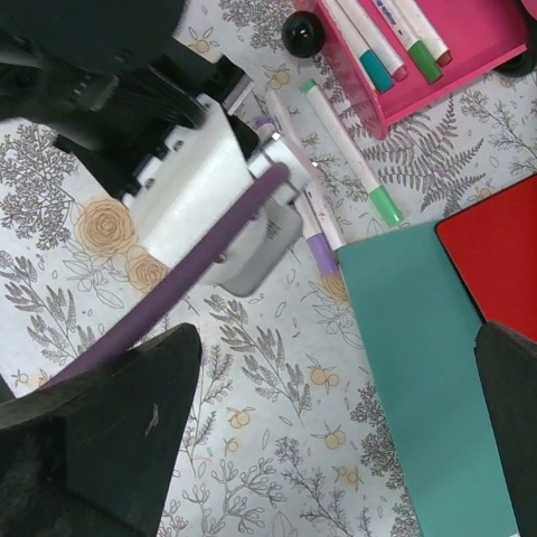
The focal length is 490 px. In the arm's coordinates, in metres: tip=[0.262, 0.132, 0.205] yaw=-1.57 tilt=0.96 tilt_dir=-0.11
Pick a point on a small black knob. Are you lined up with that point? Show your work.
Small black knob: at (304, 36)
Where the gripper would land if it went straight down: (297, 321)
Offset right in the picture ≈ 0.001 m
Offset up in the picture ≈ 0.193 m
Picture right, in the arm's axes = (cos(yaw), sin(yaw)) = (cos(-1.57), sin(-1.57)) = (0.001, -1.000)
Picture up, in the arm's axes = (-sin(yaw), cos(yaw)) = (1.000, 0.001)
Move = offset right × picture right + offset up × picture up = 0.001 × (0.001, -1.000) + 0.193 × (1.000, 0.001) = (0.193, -0.001) m
New position = tip + move = (0.262, 0.132) + (0.193, -0.001) = (0.455, 0.131) m
Length of the move = √(0.193² + (-0.001)²) = 0.193 m
Lined up (within 0.02 m)? 0.193 ≥ 0.02, so no
